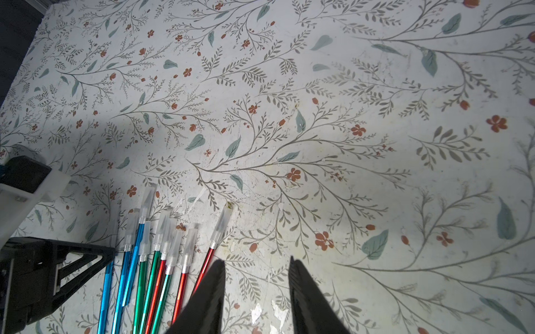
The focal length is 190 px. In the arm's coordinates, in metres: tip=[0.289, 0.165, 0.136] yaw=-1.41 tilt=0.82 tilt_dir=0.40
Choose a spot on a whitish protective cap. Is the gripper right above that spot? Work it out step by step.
Whitish protective cap: pixel (216, 238)
Where the gripper would land: (287, 249)
Gap right in the image: about -0.084 m
Gap up in the image: about 0.010 m
Image right, in the arm's axes = (cos(yaw), sin(yaw)) = (cos(-1.41), sin(-1.41)) = (0.160, -0.987)
Image up, in the arm's axes = (-sin(yaw), cos(yaw)) = (0.987, 0.160)
Move = gap right * image right + gap up * image up = -0.084 * (0.160, -0.987) + 0.010 * (0.987, 0.160) = (-0.004, 0.085) m
Target = tip + move = (0.289, 0.165) + (-0.004, 0.085) = (0.285, 0.250) m
Length of the move = sqrt((-0.004)^2 + 0.085^2) = 0.085 m
Lined up (within 0.02 m)? 0.085 >= 0.02, so no
